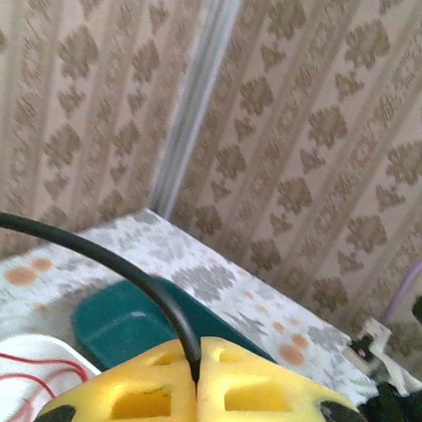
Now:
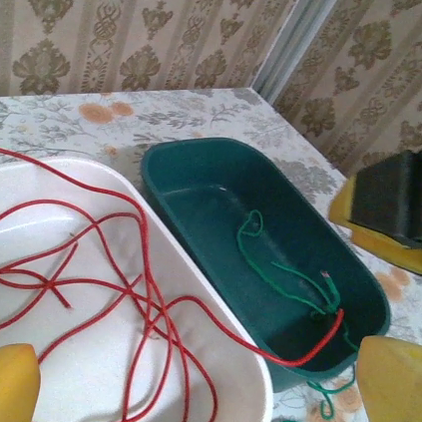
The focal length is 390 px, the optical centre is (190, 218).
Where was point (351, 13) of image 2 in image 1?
[210, 142]
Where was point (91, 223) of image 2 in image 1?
[39, 384]
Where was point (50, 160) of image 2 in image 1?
out of view
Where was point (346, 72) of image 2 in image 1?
[219, 184]
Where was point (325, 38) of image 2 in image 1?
[196, 161]
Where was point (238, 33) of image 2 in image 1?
[127, 174]
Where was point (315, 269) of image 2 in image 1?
hidden
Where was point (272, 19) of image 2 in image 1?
[151, 156]
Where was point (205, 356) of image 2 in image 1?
out of view
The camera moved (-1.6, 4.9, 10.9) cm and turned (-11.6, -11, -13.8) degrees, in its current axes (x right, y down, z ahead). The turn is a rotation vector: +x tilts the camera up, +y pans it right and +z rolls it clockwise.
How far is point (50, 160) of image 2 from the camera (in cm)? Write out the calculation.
Same point in image 1: out of view, so can't triangulate
Depth by eye ≈ 29.5 cm
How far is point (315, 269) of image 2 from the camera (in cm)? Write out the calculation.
Same point in image 1: hidden, so can't triangulate
Depth by eye ≈ 39.4 cm
